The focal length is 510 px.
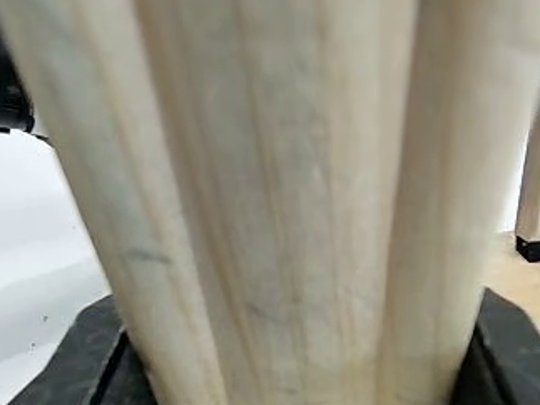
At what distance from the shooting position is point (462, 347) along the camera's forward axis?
6.4cm

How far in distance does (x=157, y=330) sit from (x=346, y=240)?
26 mm

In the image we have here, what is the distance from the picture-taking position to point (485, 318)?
6.9 centimetres

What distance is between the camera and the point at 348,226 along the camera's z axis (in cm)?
5.5

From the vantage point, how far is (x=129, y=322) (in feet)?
0.21

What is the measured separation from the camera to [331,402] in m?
0.07

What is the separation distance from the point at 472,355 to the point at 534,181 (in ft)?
0.69

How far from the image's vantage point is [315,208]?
0.05 metres

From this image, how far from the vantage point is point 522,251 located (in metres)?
0.26

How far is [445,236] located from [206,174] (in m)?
0.03

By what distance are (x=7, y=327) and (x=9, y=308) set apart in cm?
1.6

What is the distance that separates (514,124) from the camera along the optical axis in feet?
0.17

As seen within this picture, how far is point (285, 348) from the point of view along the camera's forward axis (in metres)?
0.06

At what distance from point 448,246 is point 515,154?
1.2 cm

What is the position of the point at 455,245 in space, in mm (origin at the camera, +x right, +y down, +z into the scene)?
(21, 5, 55)

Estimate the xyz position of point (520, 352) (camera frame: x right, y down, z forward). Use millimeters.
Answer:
(33, 19, 62)

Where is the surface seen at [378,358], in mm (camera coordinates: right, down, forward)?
(14, 21, 64)
